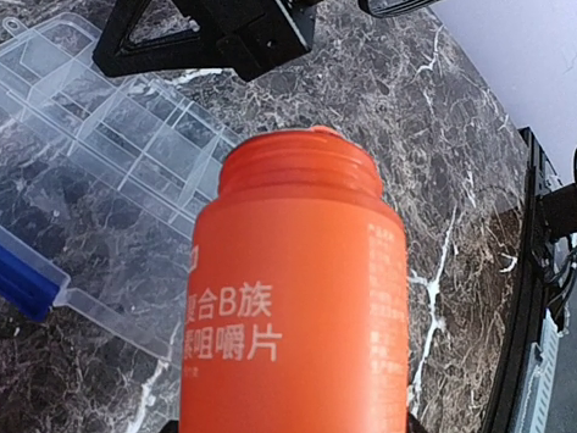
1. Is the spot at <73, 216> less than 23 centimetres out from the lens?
yes
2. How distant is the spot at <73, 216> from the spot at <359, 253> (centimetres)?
13.4 centimetres
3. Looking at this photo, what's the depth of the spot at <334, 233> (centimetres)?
7.8 centimetres
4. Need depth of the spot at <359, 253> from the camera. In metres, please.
0.078 metres
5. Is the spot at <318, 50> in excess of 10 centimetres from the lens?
yes
